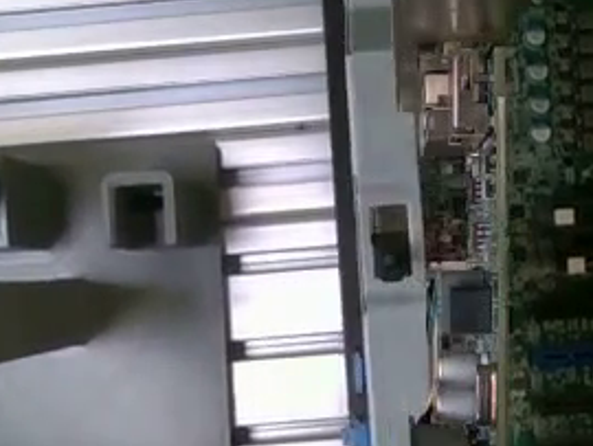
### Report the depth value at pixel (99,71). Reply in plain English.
Estimated at 413 mm.

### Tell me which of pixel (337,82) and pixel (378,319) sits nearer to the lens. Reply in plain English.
Pixel (378,319) sits closer.

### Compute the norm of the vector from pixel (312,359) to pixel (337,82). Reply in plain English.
About 123 mm apart.

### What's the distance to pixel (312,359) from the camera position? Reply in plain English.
394 mm from the camera.

